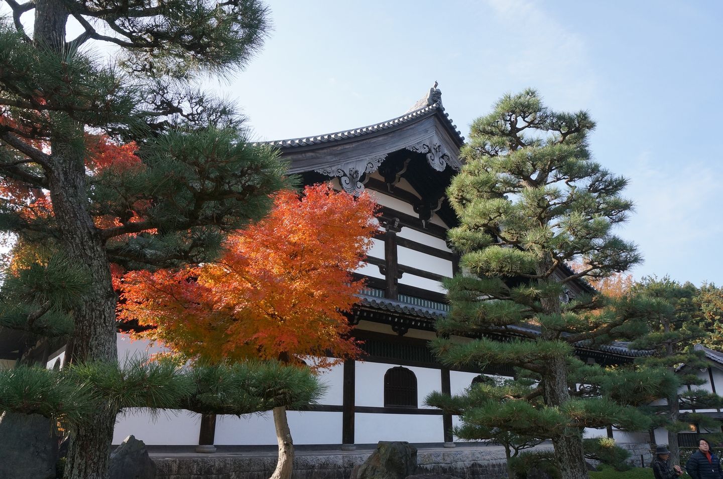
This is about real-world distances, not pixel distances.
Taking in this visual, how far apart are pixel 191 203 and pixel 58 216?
111cm

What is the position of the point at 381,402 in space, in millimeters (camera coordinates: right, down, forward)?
(467, 3751, 11266)

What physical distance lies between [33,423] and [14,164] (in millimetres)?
3934

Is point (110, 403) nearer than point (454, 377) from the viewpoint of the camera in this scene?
Yes

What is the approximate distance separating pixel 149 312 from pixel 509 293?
19.2 ft

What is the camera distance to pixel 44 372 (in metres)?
2.95

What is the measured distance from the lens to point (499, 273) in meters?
8.44

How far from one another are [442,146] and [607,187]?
5868 millimetres

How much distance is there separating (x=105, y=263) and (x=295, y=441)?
675 cm

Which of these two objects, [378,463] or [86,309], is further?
[378,463]

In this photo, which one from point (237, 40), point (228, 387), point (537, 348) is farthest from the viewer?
point (537, 348)

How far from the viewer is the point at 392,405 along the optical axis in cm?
1152

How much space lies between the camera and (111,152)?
7.99 m

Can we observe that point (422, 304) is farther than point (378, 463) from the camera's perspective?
Yes

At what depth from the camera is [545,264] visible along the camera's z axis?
852 centimetres

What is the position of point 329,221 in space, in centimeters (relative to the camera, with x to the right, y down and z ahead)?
(-52, -29, 783)

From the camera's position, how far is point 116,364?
3.27 metres

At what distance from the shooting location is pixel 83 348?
4.01 m

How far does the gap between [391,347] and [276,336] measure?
512cm

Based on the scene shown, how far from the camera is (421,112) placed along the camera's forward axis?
13.4 metres

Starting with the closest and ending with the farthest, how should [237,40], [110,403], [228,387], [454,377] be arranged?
[110,403] < [228,387] < [237,40] < [454,377]

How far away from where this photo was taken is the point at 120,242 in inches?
195

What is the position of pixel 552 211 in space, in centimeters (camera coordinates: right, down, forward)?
(331, -48, 848)
